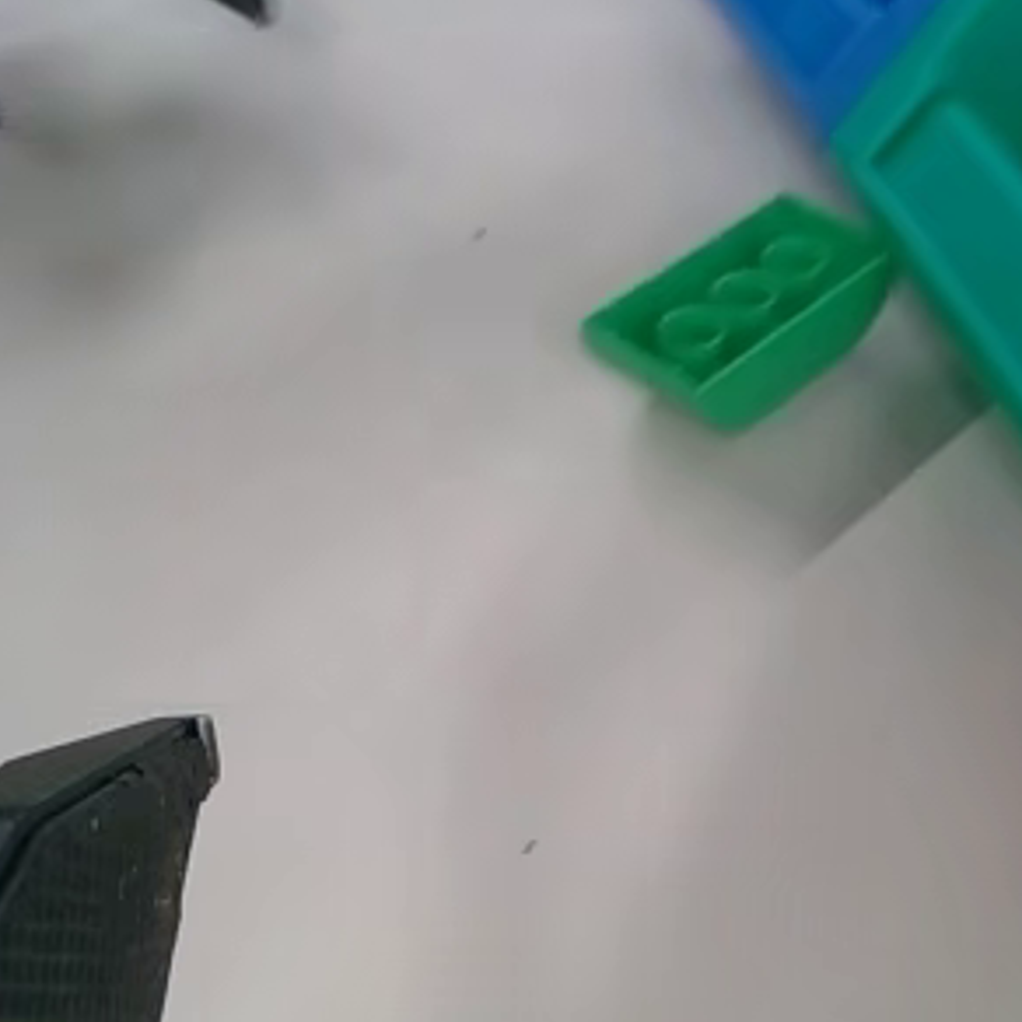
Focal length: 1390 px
In this picture, how far from the camera is the small green block located at (775, 299)?
(a) 27 centimeters
(b) 45 centimeters
(a)
Not the length, the width: how wide is the small green block located at (775, 299)?
(a) 10 centimeters
(b) 6 centimeters
(c) 4 centimeters
(c)
